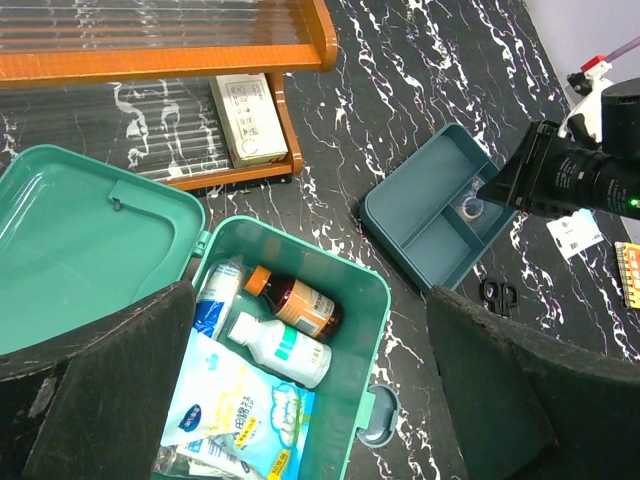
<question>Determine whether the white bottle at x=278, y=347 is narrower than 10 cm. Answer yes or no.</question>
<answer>Yes</answer>
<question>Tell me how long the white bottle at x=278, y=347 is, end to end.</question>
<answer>I'd put the white bottle at x=278, y=347 at 9.9 cm.</answer>
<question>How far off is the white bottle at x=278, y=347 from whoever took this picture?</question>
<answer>Around 36.7 cm.</answer>
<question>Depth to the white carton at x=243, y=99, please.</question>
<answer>Approximately 42.2 cm.</answer>
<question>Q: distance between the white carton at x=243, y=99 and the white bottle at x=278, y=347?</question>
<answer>It comes to 26.2 cm.</answer>
